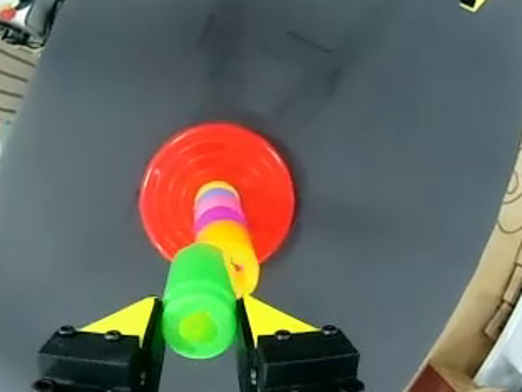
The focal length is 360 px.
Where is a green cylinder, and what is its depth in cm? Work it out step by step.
Position in the image: (199, 292)
Endpoints: (163, 300), (235, 300)
Span in the image = 235 − 163 = 72 px
True span ≈ 2.3 cm
Depth = focal length × true span ÷ span in the image = 360 × 2.3 ÷ 72 = 11.5 cm
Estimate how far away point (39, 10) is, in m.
0.867
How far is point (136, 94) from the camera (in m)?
0.397
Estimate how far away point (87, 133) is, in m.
0.401
